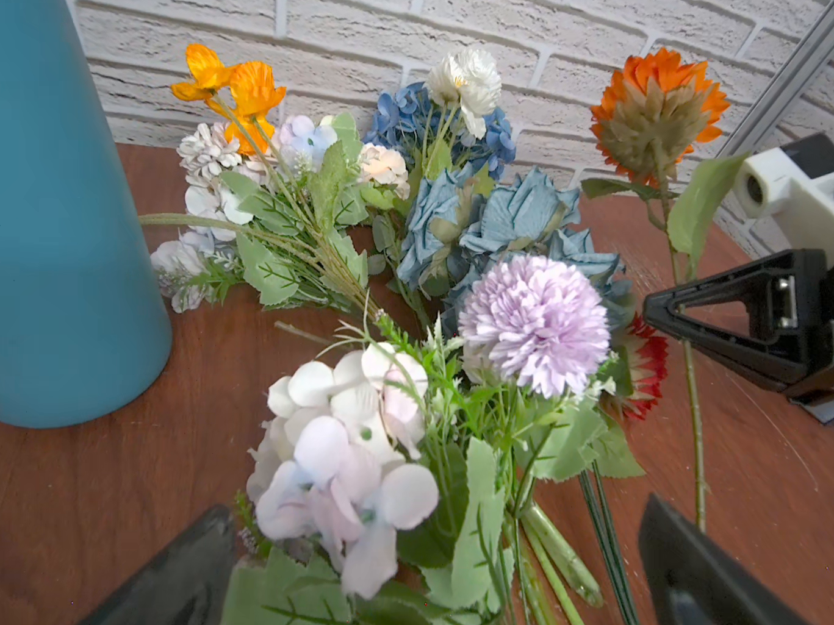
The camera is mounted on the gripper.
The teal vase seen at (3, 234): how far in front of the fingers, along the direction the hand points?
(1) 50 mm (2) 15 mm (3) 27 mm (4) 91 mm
(4) 91 mm

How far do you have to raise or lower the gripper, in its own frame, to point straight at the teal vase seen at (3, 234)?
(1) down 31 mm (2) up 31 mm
(2) up 31 mm

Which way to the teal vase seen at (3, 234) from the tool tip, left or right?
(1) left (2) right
(1) left

